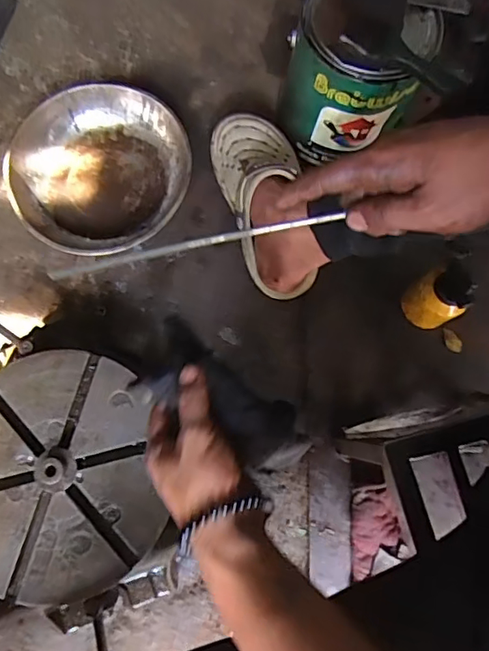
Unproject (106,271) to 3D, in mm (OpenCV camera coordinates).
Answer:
(-196, -77, 722)

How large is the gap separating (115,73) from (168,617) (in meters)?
0.81

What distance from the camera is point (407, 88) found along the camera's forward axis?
1.983 ft

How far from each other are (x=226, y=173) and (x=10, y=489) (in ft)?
1.55

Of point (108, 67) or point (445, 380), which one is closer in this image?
point (445, 380)

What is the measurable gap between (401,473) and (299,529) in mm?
264

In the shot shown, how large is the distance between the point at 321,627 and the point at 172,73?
81.6 centimetres

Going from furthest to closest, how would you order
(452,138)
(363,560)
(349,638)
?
(363,560) → (349,638) → (452,138)

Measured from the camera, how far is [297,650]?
0.934 feet

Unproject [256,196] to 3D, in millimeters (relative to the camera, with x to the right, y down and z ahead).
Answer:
(15, -167, 660)

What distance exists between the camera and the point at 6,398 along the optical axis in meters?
0.56

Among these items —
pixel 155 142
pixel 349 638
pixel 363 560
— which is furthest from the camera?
pixel 155 142

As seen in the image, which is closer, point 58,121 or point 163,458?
point 163,458

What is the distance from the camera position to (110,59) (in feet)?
2.78

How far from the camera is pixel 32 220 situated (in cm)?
68.8

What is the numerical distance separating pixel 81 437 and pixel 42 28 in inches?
28.55

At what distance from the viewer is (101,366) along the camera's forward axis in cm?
57.0

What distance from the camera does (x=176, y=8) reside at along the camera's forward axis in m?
0.88

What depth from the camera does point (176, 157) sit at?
29.50 inches

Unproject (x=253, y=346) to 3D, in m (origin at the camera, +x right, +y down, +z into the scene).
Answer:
(0.011, 0.027, 0.703)

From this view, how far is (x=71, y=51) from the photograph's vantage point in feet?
2.75

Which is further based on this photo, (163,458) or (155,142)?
(155,142)

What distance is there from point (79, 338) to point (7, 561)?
273 mm
